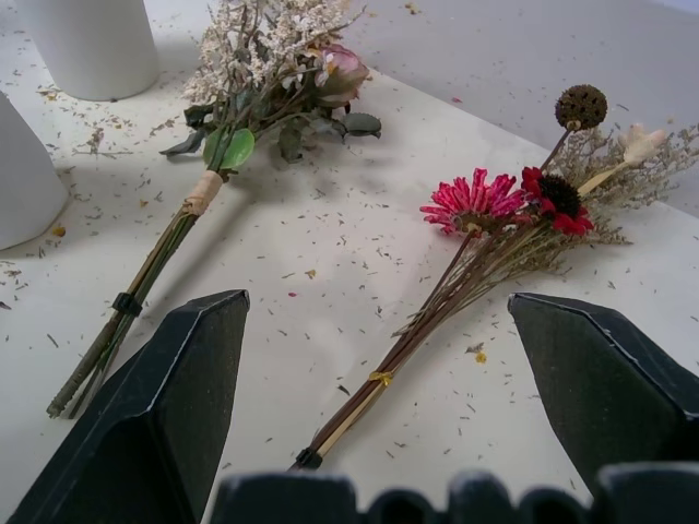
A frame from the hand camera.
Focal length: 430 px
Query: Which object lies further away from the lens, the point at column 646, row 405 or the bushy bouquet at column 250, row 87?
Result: The bushy bouquet at column 250, row 87, by depth.
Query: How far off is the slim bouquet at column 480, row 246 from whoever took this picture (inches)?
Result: Somewhere near 9.3 in.
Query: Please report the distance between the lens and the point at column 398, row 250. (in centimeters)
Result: It's about 25.4 cm away.
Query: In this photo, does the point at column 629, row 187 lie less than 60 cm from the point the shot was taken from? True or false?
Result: True.
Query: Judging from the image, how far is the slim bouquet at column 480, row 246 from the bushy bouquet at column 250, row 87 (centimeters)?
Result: 16.0 cm or so.
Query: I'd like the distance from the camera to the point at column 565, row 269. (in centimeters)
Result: I'd say 25.7 cm.
